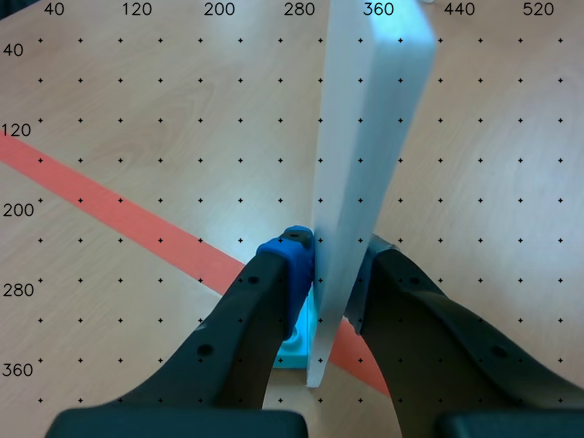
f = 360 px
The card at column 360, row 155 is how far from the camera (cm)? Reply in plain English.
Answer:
Estimated at 5.9 centimeters.
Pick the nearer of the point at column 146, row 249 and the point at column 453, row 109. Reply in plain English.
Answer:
The nearer one is the point at column 146, row 249.
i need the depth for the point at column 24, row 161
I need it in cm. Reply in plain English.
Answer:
Roughly 24.3 centimeters from the viewpoint.
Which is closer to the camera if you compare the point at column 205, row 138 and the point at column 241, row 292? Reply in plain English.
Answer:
The closer one is the point at column 241, row 292.
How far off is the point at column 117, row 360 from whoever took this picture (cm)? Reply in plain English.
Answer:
Approximately 16.3 centimeters.
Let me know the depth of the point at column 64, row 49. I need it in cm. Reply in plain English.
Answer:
Estimated at 32.1 centimeters.
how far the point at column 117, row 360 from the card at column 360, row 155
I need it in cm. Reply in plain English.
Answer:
Approximately 15.7 centimeters.
